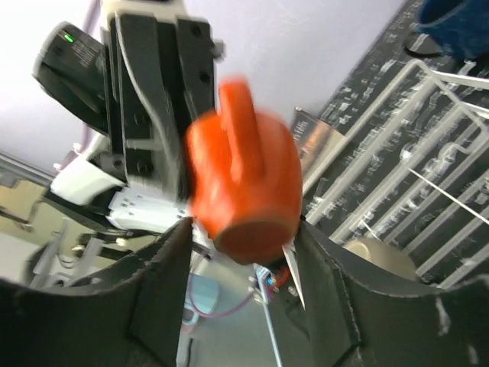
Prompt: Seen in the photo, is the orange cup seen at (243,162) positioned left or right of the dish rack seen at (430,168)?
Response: left

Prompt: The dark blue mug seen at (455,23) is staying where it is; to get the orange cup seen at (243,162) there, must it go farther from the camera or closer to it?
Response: farther

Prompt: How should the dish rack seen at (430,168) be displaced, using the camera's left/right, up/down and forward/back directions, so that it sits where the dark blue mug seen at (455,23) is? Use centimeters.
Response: 2.3 centimeters right, 18.1 centimeters up, 1.5 centimeters back

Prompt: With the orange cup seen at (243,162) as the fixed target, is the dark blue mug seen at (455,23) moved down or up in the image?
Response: down

